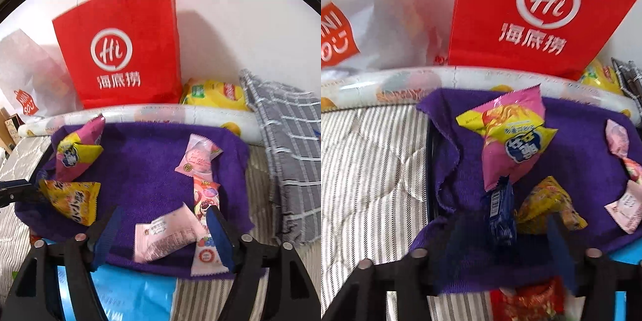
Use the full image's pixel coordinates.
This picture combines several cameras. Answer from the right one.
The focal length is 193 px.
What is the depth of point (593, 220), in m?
0.214
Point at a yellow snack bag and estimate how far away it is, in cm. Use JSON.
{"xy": [546, 203], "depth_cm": 16.3}
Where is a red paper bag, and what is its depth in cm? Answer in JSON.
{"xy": [540, 9], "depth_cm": 18.1}
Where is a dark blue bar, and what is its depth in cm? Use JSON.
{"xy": [501, 216], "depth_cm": 14.1}
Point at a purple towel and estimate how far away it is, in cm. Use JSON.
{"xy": [584, 150], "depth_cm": 26.3}
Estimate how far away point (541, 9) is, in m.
0.180
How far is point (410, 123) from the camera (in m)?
0.213
